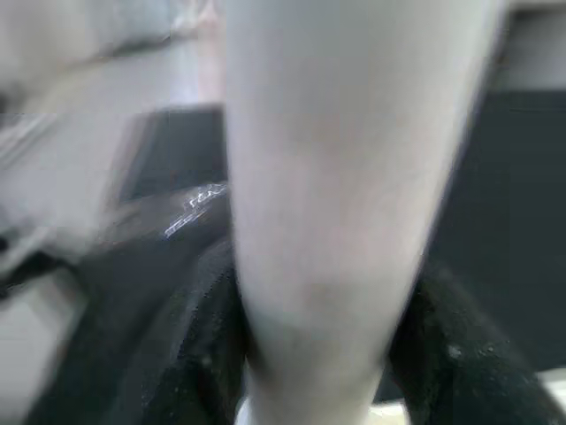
is the spot at (398,293) further away than 3 cm from cam
[A] No
[B] Yes
B

Need depth of the leg at (327,204) from the camera.
[A] 3 cm
[B] 5 cm
B

Give me the range from the camera to the spot at (407,322).
[A] 12 cm
[B] 7 cm
[C] 21 cm
[D] 36 cm
B

Which is the far one, the spot at (135,200) or the spot at (412,253)?
[A] the spot at (412,253)
[B] the spot at (135,200)
B

Can you estimate how far the leg at (327,204) is from the spot at (412,253)? Roughly is fine.
2 cm

In three-dimensional space, how far apart are the spot at (205,264) and the spot at (135,200)?
[A] 30 cm
[B] 13 cm
[C] 20 cm
A

